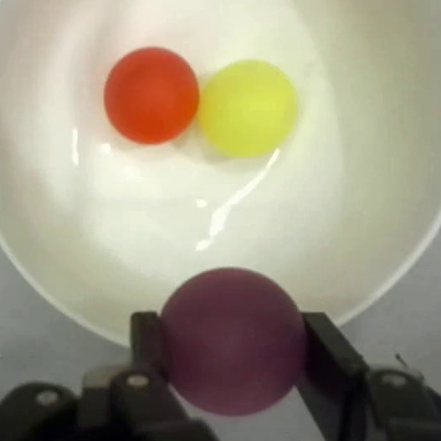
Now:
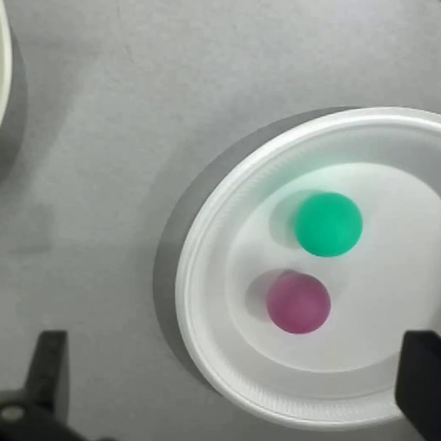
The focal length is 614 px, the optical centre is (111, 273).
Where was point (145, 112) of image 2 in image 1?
out of view
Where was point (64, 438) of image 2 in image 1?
on the gripper
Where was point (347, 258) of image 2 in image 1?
out of view
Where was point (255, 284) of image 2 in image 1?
out of view
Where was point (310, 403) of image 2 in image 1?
out of view
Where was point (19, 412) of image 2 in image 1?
on the gripper
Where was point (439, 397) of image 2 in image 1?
on the gripper
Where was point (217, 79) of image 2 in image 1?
out of view
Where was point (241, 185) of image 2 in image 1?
out of view
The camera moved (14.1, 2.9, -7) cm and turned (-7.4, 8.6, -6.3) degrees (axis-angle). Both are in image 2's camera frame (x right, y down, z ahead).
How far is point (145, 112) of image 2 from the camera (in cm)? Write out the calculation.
In image 1: out of view, so can't triangulate
Depth ≈ 36.2 cm
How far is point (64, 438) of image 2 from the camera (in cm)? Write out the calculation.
In image 1: it moves with the camera, so can't triangulate
Depth ≈ 10.8 cm
